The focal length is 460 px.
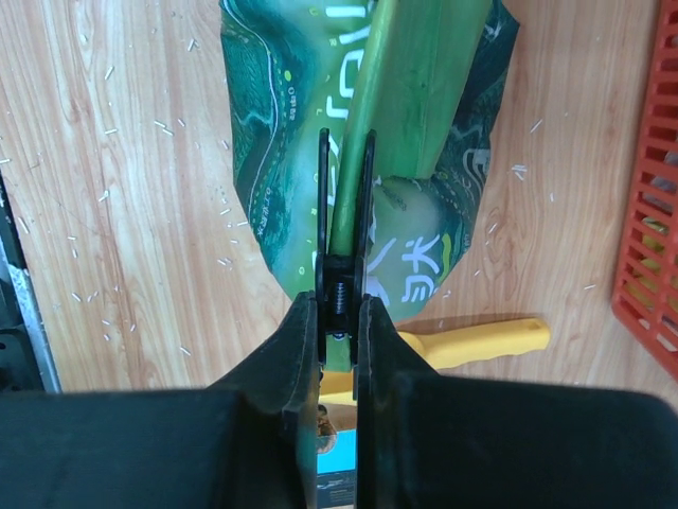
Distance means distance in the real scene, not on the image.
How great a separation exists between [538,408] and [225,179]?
1.042 feet

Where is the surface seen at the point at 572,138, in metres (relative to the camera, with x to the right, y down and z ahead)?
(0.175, -0.087, 0.339)

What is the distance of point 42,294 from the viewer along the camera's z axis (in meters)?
0.348

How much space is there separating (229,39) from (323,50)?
63mm

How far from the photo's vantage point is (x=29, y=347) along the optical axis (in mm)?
360

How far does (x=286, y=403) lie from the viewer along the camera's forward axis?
6.9 cm

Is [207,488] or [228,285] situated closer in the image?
[207,488]

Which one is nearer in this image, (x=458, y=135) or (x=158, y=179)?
(x=458, y=135)

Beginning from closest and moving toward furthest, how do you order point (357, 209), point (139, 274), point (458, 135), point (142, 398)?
point (142, 398), point (357, 209), point (458, 135), point (139, 274)

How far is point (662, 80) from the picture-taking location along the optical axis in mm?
302

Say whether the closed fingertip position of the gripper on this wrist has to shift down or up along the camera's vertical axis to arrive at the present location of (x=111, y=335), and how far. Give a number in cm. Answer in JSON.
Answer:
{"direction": "down", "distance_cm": 4.8}

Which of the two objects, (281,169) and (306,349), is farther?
(281,169)

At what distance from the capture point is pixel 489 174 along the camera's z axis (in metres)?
0.343

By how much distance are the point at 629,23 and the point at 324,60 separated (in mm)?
260

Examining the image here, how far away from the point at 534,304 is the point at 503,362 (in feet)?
0.195

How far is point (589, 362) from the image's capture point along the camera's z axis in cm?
41.3

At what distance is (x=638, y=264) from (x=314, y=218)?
27.3 centimetres

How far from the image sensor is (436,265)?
0.208 meters

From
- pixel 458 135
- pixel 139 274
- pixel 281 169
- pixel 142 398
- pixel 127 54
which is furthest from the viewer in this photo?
pixel 139 274

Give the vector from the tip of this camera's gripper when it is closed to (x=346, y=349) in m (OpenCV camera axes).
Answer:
(0.009, 0.014, 0.000)

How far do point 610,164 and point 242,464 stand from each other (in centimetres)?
38.5

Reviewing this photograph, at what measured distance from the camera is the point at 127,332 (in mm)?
366

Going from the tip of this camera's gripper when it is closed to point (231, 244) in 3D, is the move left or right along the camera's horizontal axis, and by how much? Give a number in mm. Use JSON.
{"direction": "left", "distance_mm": 75}

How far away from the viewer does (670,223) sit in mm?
300

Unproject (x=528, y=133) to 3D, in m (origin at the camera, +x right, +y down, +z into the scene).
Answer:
(0.140, -0.090, 0.335)

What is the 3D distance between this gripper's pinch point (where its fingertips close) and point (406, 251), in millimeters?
60

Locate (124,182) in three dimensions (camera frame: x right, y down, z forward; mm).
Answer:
(-154, -51, 324)
